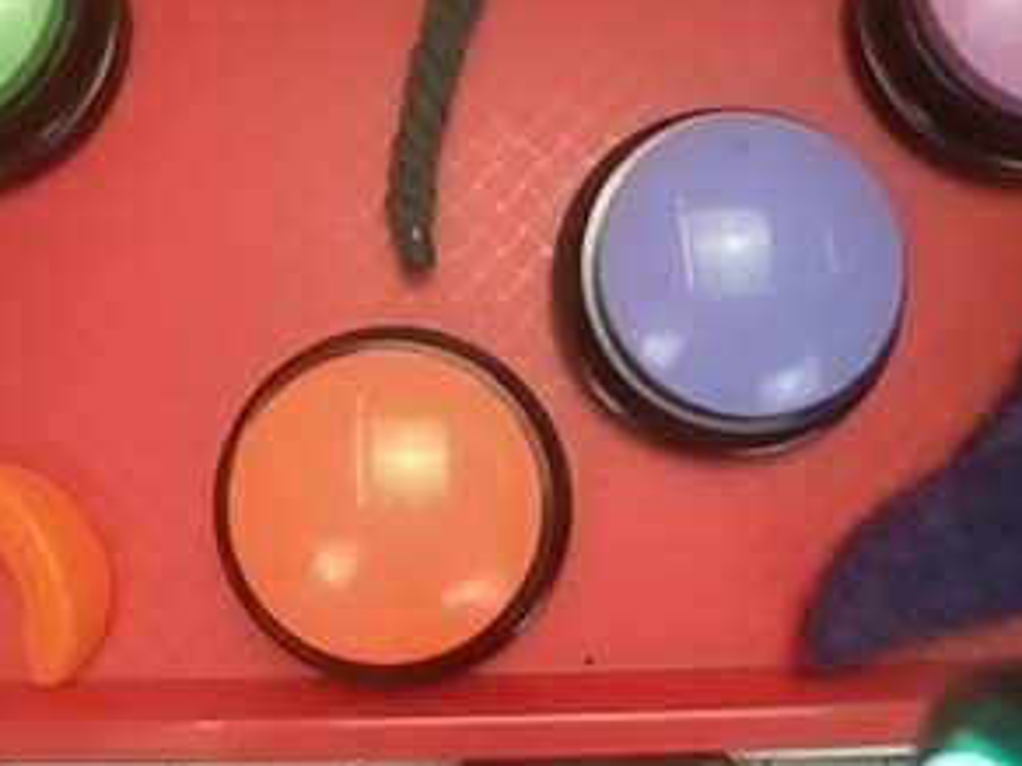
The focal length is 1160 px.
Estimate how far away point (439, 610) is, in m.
0.253
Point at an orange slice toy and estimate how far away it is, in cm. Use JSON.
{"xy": [29, 561], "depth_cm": 27.3}
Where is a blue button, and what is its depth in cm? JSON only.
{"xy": [740, 271], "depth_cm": 25.6}
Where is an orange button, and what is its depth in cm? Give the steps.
Position in the image: (390, 498)
Opposite edges: (215, 503), (565, 503)
Apparent span = 565 - 215 = 350 px
True span ≈ 7.9 cm
Depth = focal length * true span / apparent span = 1160 * 7.9 / 350 = 26.2 cm
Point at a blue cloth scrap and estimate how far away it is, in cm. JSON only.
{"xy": [1016, 484], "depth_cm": 28.1}
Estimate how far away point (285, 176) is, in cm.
29.8
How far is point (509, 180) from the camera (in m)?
0.299
